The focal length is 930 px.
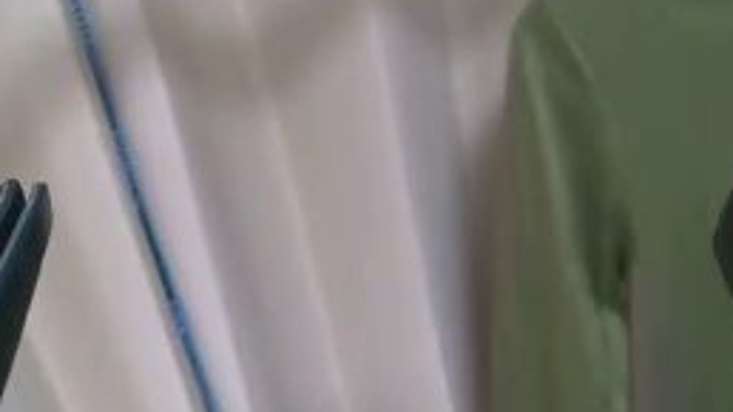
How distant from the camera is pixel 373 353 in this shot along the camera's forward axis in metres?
0.727

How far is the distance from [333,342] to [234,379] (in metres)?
0.089

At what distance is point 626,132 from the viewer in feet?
1.612

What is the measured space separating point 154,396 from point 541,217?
31.6 cm

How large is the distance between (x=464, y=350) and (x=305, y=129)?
0.236m

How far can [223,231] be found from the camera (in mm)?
636

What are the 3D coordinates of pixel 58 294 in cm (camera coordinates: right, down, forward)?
(-21.2, 6.0, 61.9)

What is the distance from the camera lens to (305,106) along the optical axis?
0.622 m

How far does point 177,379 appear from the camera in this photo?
25.90 inches

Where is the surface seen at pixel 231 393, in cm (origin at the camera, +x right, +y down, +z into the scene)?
(-10.2, 14.0, 67.9)

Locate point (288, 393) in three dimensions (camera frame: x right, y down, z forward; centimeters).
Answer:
(-6.3, 14.8, 72.2)

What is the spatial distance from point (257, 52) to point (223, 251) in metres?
0.140

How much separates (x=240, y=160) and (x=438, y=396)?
0.880 feet

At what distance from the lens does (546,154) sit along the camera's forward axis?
0.513 m

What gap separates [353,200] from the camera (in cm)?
65.7

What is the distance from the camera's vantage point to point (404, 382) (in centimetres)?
74.2

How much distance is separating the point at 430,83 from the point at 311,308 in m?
0.192

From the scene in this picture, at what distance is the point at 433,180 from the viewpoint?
0.673 m
